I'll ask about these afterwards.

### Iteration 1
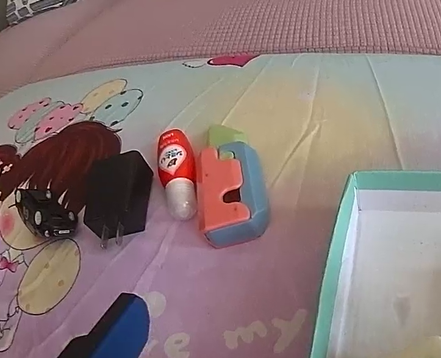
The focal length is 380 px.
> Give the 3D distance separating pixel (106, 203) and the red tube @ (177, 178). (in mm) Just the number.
50

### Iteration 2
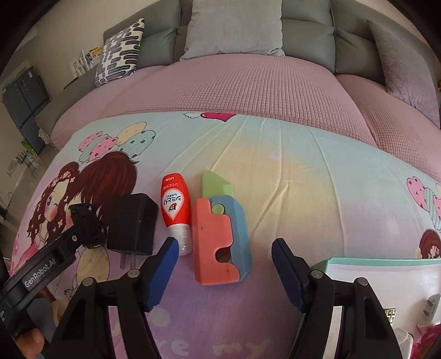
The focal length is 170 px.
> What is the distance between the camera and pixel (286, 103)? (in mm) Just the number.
256

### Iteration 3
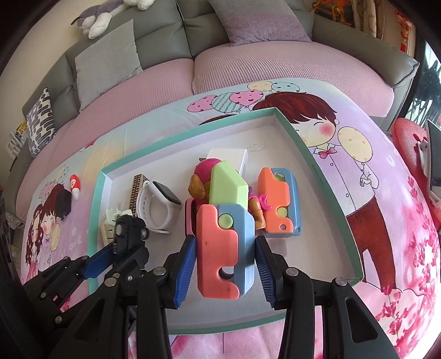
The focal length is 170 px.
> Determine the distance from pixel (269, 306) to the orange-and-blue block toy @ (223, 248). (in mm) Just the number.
84
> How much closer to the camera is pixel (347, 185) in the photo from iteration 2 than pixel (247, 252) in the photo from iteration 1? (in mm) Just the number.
69
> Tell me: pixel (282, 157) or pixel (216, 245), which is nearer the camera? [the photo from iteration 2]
pixel (216, 245)

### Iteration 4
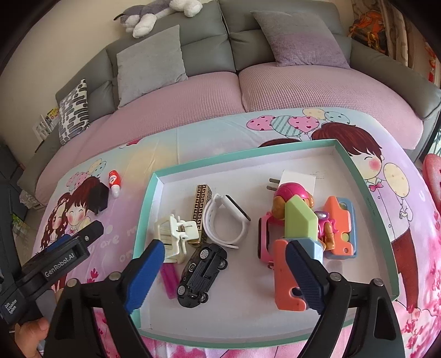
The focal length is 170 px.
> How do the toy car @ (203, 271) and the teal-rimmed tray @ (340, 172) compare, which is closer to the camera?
toy car
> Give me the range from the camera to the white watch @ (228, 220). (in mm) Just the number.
207
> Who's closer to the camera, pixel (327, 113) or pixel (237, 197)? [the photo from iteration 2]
pixel (237, 197)
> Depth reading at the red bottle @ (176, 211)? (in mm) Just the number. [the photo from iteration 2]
137

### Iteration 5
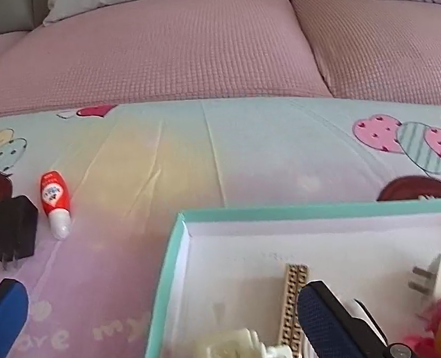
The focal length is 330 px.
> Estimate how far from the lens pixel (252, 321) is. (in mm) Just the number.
199
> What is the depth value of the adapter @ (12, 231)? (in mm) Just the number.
235
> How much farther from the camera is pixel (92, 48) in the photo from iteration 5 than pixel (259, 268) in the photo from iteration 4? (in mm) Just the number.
366
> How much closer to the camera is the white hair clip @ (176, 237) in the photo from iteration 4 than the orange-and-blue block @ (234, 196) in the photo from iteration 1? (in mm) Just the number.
58
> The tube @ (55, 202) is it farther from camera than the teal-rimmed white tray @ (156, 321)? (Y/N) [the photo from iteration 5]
Y
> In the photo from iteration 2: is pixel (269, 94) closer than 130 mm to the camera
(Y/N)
N
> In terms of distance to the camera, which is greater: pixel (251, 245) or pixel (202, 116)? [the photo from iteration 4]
pixel (202, 116)
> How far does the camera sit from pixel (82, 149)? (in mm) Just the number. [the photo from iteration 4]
570
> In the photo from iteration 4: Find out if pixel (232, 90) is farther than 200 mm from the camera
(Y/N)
Y
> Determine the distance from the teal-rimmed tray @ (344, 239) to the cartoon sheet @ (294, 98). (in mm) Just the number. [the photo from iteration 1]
152
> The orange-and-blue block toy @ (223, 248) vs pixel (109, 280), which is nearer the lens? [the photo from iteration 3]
pixel (109, 280)
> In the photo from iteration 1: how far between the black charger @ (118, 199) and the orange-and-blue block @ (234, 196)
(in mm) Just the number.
79
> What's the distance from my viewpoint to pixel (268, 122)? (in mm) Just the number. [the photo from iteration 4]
306
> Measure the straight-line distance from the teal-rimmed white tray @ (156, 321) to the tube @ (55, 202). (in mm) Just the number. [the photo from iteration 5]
153
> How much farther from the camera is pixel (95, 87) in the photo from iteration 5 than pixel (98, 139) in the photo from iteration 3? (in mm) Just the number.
105
